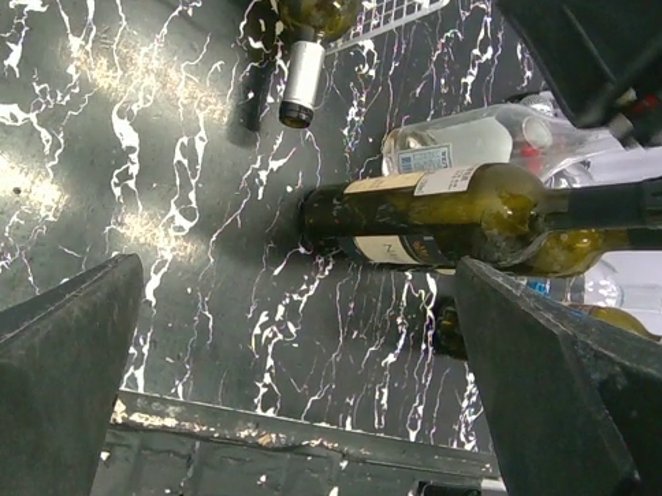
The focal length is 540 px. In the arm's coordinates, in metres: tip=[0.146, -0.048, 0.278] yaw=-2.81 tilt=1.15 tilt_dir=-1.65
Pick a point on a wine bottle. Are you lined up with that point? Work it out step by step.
Wine bottle: at (568, 253)
Where the gripper would land, going straight down: (28, 266)
Gap right in the picture ≈ 0.341 m
Gap up in the picture ≈ 0.014 m
Picture right, in the arm's axes = (cos(yaw), sin(yaw)) = (cos(-2.81), sin(-2.81)) = (-0.946, -0.326)
Picture up, in the arm's axes = (-sin(yaw), cos(yaw)) = (0.326, -0.946)
Move = gap right × picture right + gap up × picture up = 0.341 × (-0.946, -0.326) + 0.014 × (0.326, -0.946) = (-0.318, -0.124) m
Goal = tip + move = (0.146, -0.048) + (-0.318, -0.124) = (-0.172, -0.172) m
Length of the move = √((-0.318)² + (-0.124)²) = 0.341 m
Lined up (within 0.02 m)? 0.341 ≥ 0.02, so no
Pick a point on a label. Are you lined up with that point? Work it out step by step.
Label: at (431, 155)
Where the gripper would land, going straight down: (28, 266)
Gap right in the picture ≈ 0.336 m
Gap up in the picture ≈ 0.112 m
Picture right, in the arm's axes = (cos(yaw), sin(yaw)) = (cos(-2.81), sin(-2.81)) = (-0.946, -0.326)
Picture up, in the arm's axes = (-sin(yaw), cos(yaw)) = (0.326, -0.946)
Move = gap right × picture right + gap up × picture up = 0.336 × (-0.946, -0.326) + 0.112 × (0.326, -0.946) = (-0.281, -0.215) m
Goal = tip + move = (0.146, -0.048) + (-0.281, -0.215) = (-0.135, -0.263) m
Length of the move = √((-0.281)² + (-0.215)²) = 0.354 m
Lined up (within 0.02 m)? 0.354 ≥ 0.02, so no
